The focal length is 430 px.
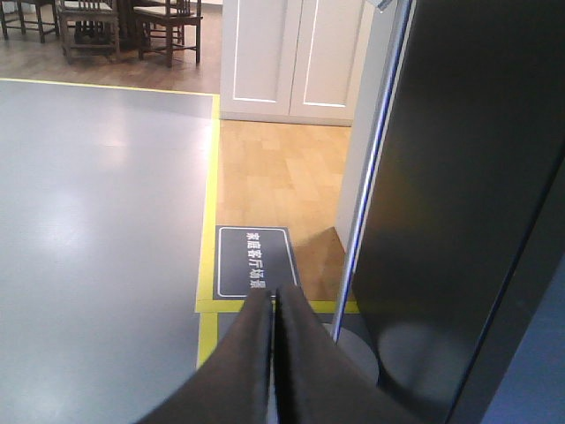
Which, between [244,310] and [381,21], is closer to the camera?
[244,310]

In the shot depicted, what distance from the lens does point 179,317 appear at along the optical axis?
137.2cm

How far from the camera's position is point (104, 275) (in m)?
1.527

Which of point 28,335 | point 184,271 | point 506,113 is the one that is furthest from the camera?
point 184,271

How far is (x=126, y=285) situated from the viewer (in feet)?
4.882

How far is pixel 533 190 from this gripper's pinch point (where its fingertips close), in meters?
0.668

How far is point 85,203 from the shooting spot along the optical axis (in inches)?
76.24

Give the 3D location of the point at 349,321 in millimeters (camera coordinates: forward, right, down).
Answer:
(1411, 243, 417)

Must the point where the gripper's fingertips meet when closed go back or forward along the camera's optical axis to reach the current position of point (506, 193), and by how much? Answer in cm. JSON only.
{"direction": "forward", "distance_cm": 60.1}

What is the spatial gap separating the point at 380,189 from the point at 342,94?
1.895 m

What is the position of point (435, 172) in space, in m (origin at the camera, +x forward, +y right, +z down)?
(0.949, 0.351, -0.043)

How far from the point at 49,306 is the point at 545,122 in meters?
1.400

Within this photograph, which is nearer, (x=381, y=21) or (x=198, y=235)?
(x=381, y=21)

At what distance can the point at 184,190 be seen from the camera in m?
2.106

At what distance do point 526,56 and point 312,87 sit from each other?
2.370 m

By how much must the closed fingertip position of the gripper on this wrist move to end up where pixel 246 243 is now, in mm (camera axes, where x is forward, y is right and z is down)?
(1627, -108, 174)

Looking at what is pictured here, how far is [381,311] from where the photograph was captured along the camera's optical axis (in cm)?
123.5

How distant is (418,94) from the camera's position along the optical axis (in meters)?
1.047

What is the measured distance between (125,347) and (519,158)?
1.106 m

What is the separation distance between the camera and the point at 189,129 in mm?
2810

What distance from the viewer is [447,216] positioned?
0.896 m

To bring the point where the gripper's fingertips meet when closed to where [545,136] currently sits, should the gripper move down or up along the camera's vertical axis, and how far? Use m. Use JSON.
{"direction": "up", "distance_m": 0.112}

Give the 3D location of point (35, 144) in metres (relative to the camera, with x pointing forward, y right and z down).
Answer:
(2.442, -1.322, -0.268)

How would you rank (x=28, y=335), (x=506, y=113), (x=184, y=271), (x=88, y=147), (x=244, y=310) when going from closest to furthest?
(x=244, y=310), (x=506, y=113), (x=28, y=335), (x=184, y=271), (x=88, y=147)

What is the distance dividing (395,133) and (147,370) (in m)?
0.929

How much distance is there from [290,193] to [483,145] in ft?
4.603

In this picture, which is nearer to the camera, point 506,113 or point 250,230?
point 506,113
